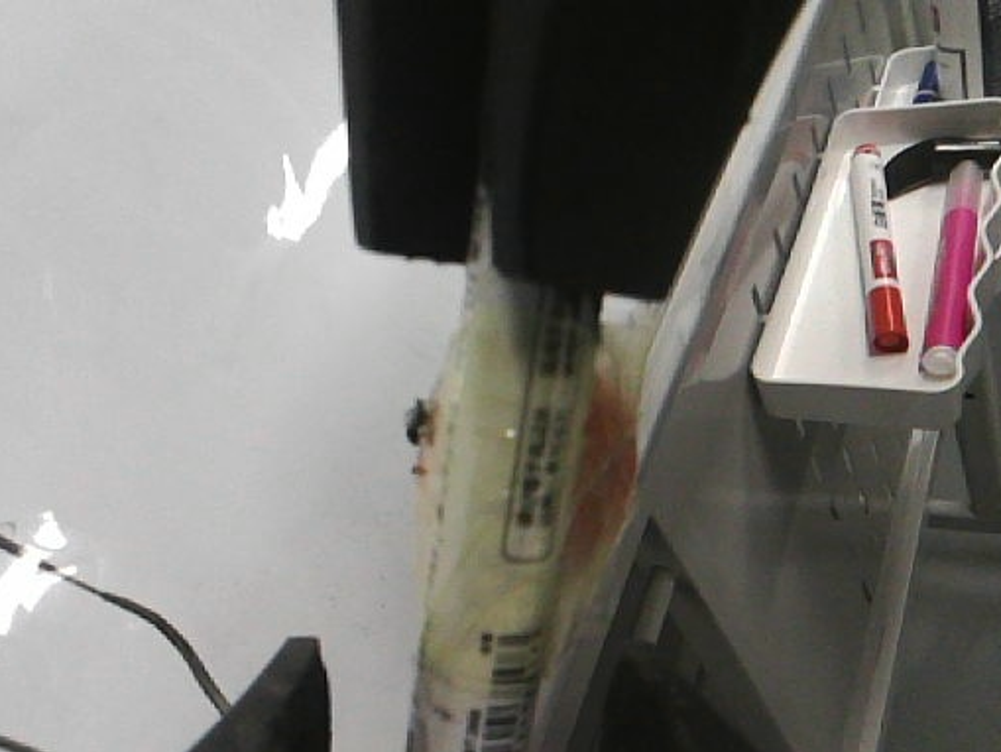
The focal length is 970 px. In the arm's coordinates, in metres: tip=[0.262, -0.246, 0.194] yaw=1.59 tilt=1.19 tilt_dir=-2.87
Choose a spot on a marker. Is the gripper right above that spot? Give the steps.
Marker: pixel (516, 589)
Going straight down, the gripper lands at: (463, 709)
Gap right in the picture ≈ 0.012 m
Gap up in the picture ≈ 0.006 m
Picture right, in the arm's axes = (cos(yaw), sin(yaw)) = (cos(1.59), sin(1.59)) = (-0.019, 1.000)
Picture up, in the arm's axes = (-sin(yaw), cos(yaw)) = (-1.000, -0.019)
Move = gap right × picture right + gap up × picture up = 0.012 × (-0.019, 1.000) + 0.006 × (-1.000, -0.019) = (-0.006, 0.012) m
Goal = tip + move = (0.262, -0.246) + (-0.006, 0.012) = (0.256, -0.234) m
Distance to move = √((-0.006)² + 0.012²) = 0.013 m
Lined up (within 0.02 m)? 0.013 < 0.02, so yes
